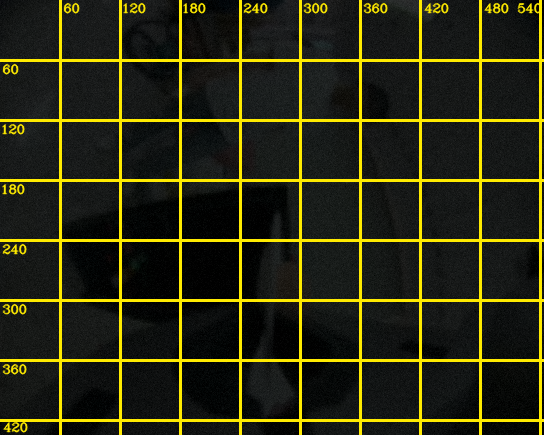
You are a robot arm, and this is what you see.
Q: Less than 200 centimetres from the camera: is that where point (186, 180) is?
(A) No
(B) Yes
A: (B)
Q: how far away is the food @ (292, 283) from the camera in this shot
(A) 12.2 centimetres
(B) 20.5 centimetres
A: (A)
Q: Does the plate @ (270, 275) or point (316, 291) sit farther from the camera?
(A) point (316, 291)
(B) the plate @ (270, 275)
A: (A)
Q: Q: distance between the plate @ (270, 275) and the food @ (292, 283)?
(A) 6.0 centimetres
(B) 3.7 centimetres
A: (B)
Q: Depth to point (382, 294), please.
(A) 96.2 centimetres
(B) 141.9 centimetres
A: (B)
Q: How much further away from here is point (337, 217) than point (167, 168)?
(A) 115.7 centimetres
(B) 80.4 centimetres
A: (B)
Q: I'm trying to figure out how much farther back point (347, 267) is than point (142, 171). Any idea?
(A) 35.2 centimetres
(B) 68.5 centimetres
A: (B)
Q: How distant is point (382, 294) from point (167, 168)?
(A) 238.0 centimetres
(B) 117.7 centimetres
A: (A)
